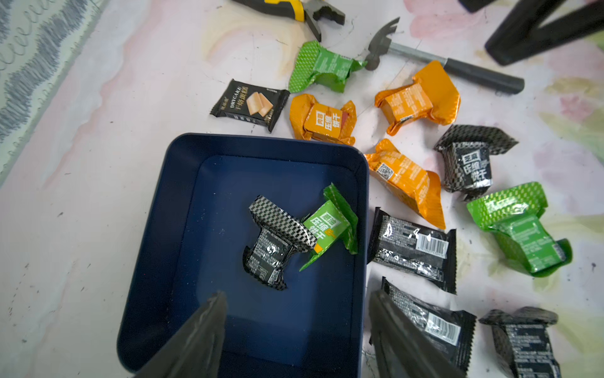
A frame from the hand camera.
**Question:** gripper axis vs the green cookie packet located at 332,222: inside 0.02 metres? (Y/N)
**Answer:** N

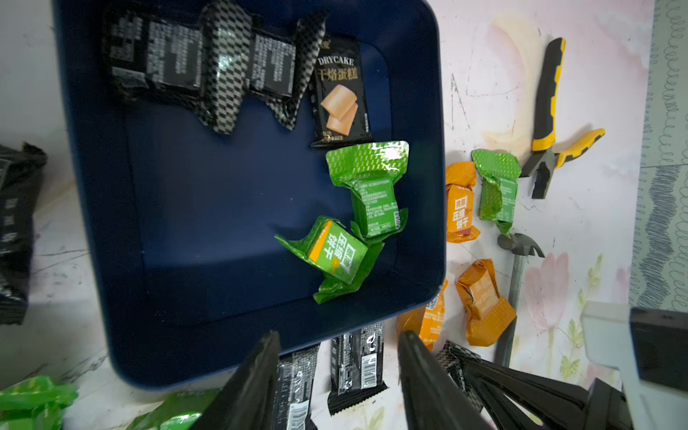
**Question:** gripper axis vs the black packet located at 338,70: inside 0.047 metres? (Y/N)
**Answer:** N

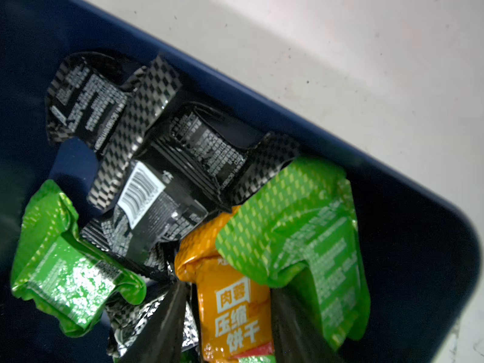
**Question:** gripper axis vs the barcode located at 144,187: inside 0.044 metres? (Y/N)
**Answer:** N

